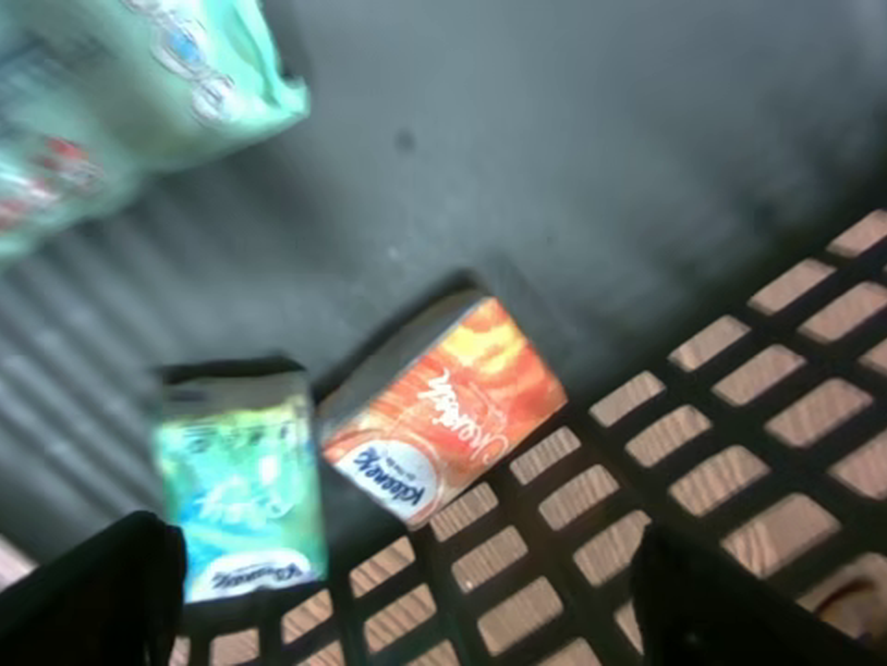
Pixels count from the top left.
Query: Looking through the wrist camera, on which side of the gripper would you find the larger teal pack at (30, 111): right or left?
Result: left
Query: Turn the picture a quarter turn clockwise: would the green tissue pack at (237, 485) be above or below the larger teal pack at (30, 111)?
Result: below
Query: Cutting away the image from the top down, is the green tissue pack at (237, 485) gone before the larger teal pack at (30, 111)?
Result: no
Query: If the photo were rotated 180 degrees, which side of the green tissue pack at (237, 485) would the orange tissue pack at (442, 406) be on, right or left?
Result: left
